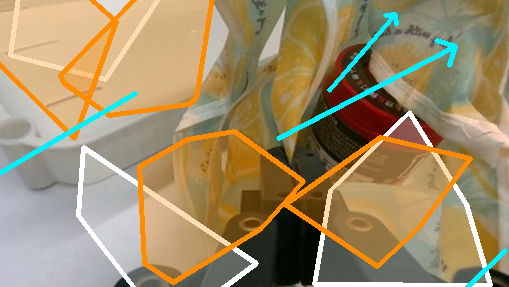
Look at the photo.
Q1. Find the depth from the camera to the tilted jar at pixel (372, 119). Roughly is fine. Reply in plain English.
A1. From where the picture was taken, the tilted jar at pixel (372, 119) is about 14 cm away.

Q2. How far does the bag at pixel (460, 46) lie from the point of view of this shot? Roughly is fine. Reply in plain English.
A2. From where the picture was taken, the bag at pixel (460, 46) is about 13 cm away.

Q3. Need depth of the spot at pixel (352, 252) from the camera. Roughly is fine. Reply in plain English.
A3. The spot at pixel (352, 252) lies at roughly 6 cm from the camera.

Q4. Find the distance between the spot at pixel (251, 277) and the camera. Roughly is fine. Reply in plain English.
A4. From where the picture was taken, the spot at pixel (251, 277) is about 6 cm away.

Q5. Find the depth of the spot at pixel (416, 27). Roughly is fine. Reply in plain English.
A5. The camera depth at the spot at pixel (416, 27) is 13 cm.

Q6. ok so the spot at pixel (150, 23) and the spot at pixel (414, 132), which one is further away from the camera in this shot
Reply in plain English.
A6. Of the pair the spot at pixel (150, 23) and the spot at pixel (414, 132), the one farther out is the spot at pixel (150, 23).

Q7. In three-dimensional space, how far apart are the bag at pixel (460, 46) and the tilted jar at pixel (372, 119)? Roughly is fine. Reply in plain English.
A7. The direct distance between the bag at pixel (460, 46) and the tilted jar at pixel (372, 119) works out to 4 cm.

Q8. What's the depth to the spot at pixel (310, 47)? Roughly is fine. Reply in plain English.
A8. The spot at pixel (310, 47) is at a depth of 11 cm.

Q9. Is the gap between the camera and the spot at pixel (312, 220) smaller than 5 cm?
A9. No

